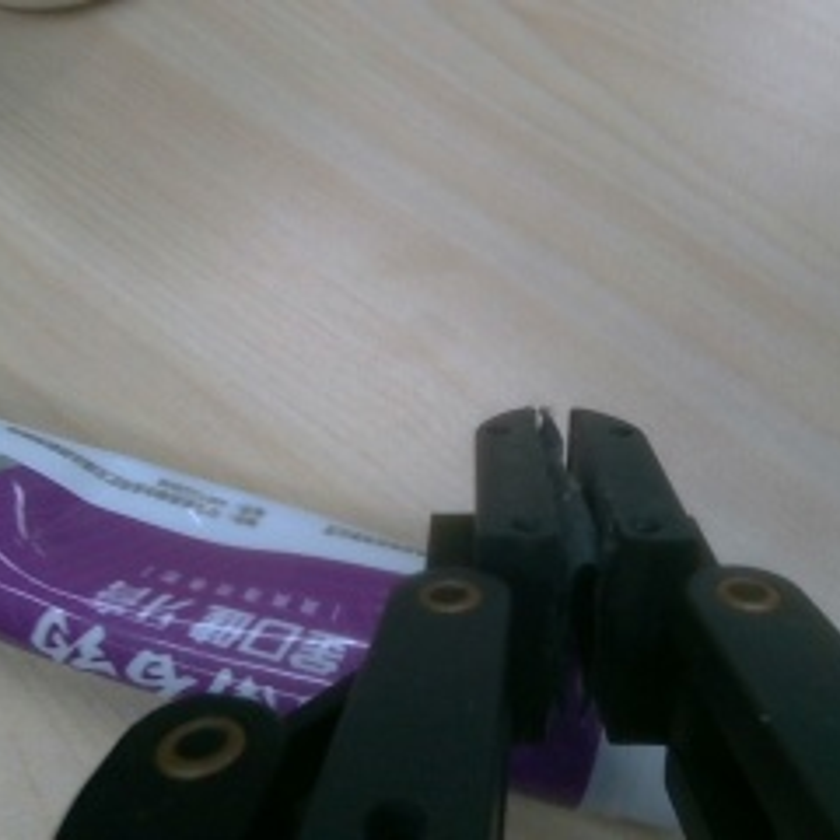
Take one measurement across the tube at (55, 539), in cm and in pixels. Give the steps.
Real size ≈ 3.5 cm
Edge pixels: (21, 650), (83, 449)
Size in pixels = √((83 - 21)² + (650 - 449)²) = 210 px
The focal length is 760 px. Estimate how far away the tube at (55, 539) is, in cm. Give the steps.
Distance = focal length × real size / size in pixels = 760 × 3.5 / 210 = 12.7 cm
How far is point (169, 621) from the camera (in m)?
0.109
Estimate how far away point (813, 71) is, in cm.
17.5
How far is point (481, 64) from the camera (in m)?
0.180
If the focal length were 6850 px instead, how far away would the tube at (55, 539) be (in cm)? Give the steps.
Distance = focal length × real size / size in pixels = 6850 × 3.5 / 210 = 114.2 cm
